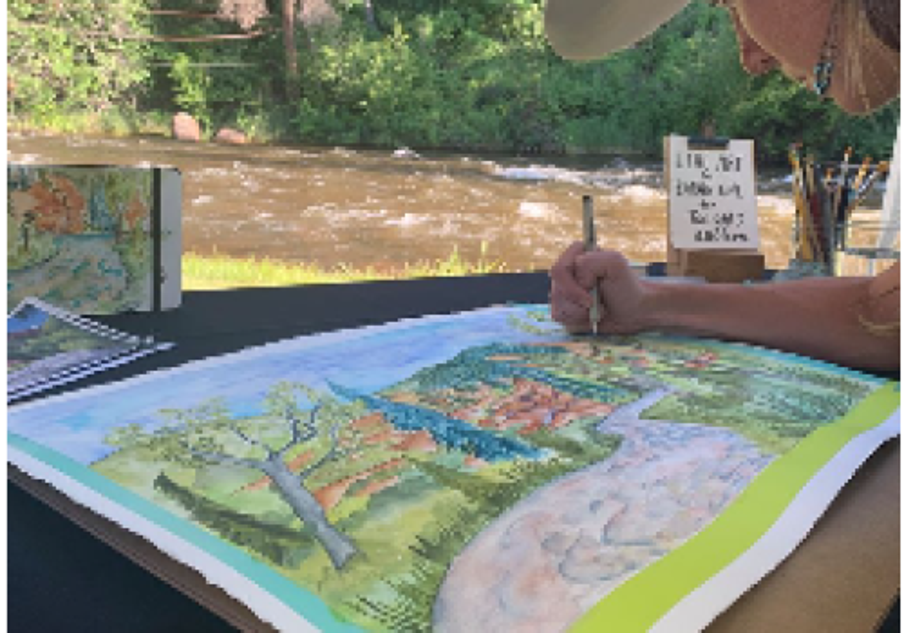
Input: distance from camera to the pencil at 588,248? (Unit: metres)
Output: Looks like 1.4 meters.
